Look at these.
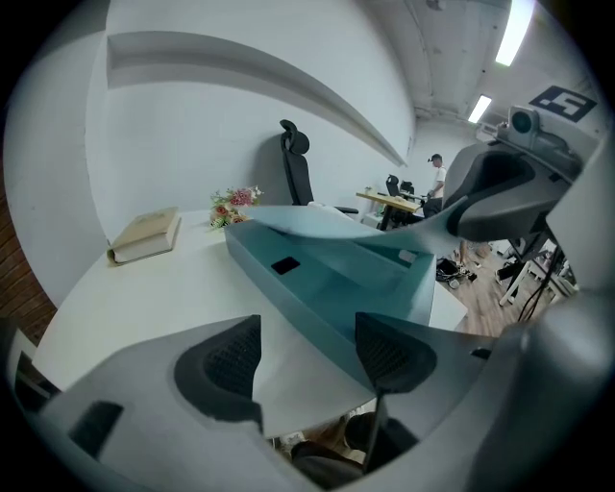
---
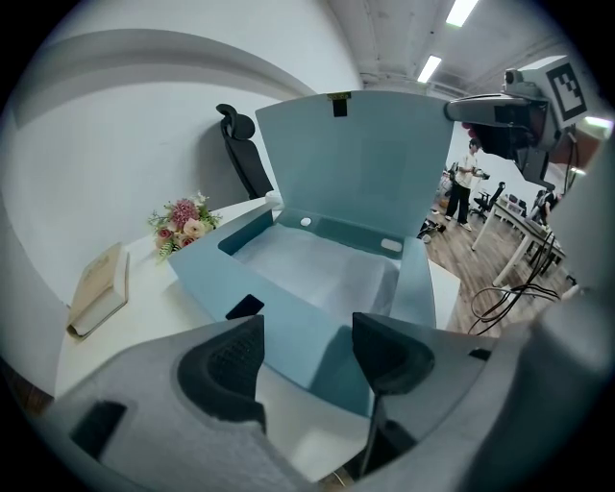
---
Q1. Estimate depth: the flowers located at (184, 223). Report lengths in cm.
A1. 25.1 cm

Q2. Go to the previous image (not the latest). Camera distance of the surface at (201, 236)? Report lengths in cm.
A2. 32.2 cm

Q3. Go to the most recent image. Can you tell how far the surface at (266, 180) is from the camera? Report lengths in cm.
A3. 88.3 cm

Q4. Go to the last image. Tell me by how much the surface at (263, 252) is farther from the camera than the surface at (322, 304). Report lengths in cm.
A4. 8.2 cm

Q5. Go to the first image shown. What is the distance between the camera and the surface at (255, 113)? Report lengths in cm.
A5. 61.2 cm

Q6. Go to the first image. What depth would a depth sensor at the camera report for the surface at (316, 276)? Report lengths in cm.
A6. 15.1 cm

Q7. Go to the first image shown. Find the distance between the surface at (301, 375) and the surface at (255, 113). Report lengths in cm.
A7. 101.6 cm

